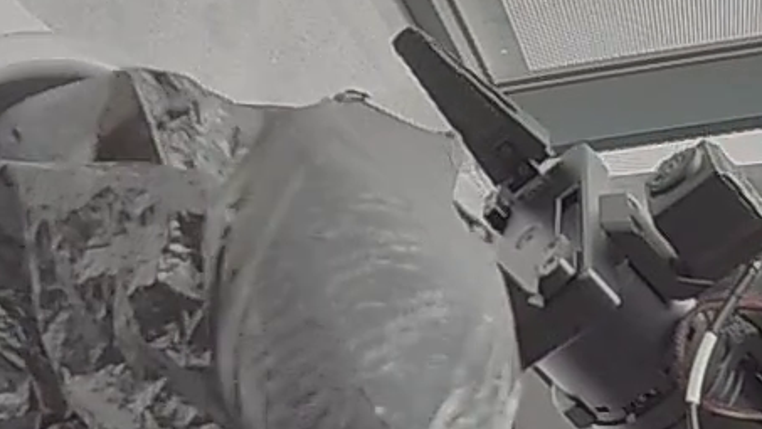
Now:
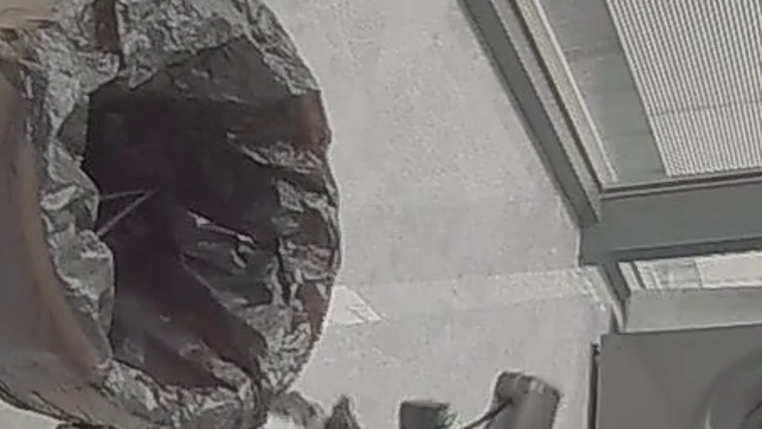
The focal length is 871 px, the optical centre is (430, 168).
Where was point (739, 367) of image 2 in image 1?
hidden
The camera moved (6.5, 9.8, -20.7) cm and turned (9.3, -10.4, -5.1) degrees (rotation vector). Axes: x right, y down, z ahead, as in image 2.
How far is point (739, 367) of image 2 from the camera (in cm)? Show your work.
In image 1: hidden, so can't triangulate
Depth by eye ≈ 173.4 cm
